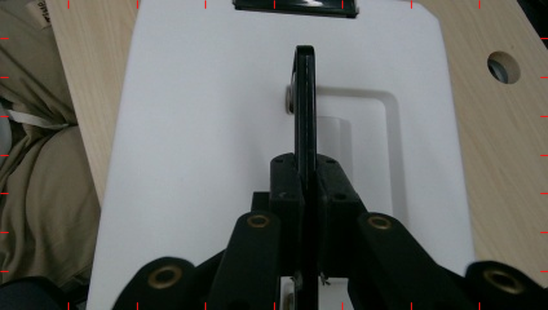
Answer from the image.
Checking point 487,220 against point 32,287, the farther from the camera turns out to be point 487,220.
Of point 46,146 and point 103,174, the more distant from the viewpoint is point 46,146.
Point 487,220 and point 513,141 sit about 11.1 cm from each other.
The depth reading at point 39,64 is 38.8 cm.
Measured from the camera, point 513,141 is 35.1 cm away.
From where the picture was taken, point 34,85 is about 38.8 cm away.
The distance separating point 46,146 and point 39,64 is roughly 11.8 cm.
